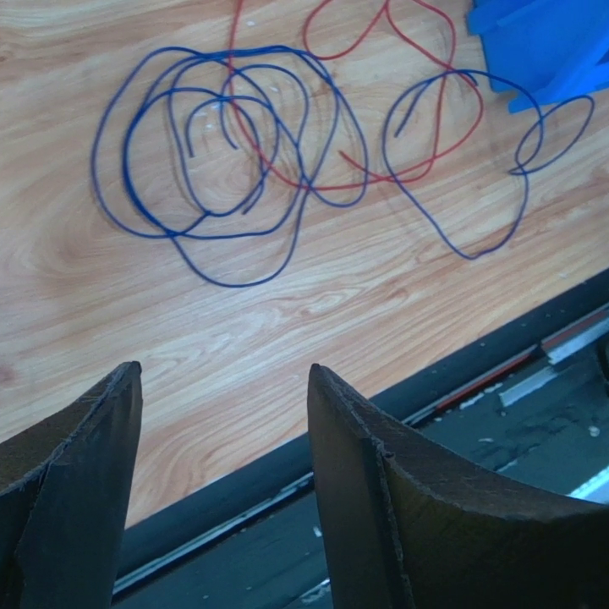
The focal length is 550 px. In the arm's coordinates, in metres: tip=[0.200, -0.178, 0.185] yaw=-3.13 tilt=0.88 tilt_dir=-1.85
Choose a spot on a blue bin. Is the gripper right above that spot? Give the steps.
Blue bin: at (562, 47)
Where the gripper would land: (126, 329)
Gap right in the picture ≈ 0.248 m
Gap up in the picture ≈ 0.169 m
Picture right, in the arm's axes = (cos(yaw), sin(yaw)) = (cos(-3.13), sin(-3.13)) = (-1.000, -0.012)
Picture up, in the arm's axes = (-sin(yaw), cos(yaw)) = (0.012, -1.000)
Move = gap right × picture right + gap up × picture up = 0.248 × (-1.000, -0.012) + 0.169 × (0.012, -1.000) = (-0.246, -0.172) m
Target = tip + move = (0.200, -0.178) + (-0.246, -0.172) = (-0.046, -0.350) m
Distance to move = √((-0.246)² + (-0.172)²) = 0.300 m
Lined up (within 0.02 m)? 0.300 ≥ 0.02, so no
